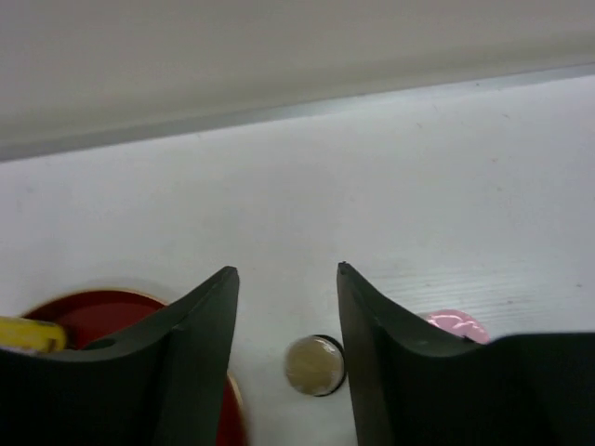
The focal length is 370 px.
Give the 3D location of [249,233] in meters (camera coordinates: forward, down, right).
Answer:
(0.374, 0.008, -0.051)

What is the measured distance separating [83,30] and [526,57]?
435 mm

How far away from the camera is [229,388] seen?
0.30 m

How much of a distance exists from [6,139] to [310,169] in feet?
1.32

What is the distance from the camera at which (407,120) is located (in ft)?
1.30

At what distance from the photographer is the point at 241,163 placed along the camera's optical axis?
406 mm

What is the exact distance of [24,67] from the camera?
1.179ft

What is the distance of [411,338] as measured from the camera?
0.07 meters

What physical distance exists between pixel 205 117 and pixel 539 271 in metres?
0.39

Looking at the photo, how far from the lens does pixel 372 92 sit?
0.41 metres

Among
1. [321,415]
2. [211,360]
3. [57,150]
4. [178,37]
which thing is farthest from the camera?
[57,150]

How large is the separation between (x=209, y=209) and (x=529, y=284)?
1.034 feet

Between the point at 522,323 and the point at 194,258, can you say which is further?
the point at 194,258

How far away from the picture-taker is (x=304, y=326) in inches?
13.17

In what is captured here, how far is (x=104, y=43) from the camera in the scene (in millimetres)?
338

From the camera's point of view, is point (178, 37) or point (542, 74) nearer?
point (178, 37)

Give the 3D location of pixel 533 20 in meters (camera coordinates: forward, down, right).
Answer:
(0.336, -0.191, 0.218)
